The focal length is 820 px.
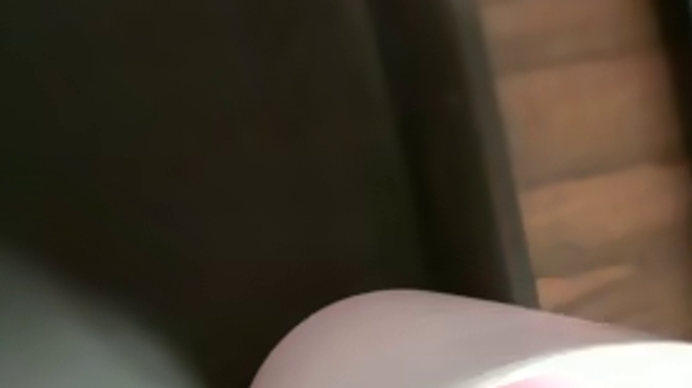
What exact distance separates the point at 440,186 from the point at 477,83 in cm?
2.2

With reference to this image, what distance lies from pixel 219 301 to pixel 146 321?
0.57 inches

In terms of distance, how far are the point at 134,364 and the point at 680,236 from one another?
0.413 feet

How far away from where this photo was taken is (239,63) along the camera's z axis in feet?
0.512

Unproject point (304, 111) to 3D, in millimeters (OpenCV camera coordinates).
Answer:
(-9, -16, 161)

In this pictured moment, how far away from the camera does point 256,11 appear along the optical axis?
0.516ft

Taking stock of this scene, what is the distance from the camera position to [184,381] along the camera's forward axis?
15.1cm

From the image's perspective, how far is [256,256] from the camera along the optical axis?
0.157 meters

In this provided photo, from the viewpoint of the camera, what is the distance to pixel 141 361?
14.8cm

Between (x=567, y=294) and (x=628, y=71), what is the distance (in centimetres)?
5.0

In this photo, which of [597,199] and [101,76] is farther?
[597,199]

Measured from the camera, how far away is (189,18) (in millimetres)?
152

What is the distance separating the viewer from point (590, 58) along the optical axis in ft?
0.616

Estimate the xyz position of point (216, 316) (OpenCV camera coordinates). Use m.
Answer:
(-0.025, 0.023, 0.153)

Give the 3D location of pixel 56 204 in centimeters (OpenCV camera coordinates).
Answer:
(-5.2, 0.2, 14.2)

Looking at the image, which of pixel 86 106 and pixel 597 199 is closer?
pixel 86 106

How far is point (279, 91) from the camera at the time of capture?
0.159 m

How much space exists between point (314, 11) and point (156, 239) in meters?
0.053

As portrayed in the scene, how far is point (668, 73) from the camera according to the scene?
19.5 cm

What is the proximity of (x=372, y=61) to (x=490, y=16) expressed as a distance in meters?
0.029

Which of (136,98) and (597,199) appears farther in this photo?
(597,199)
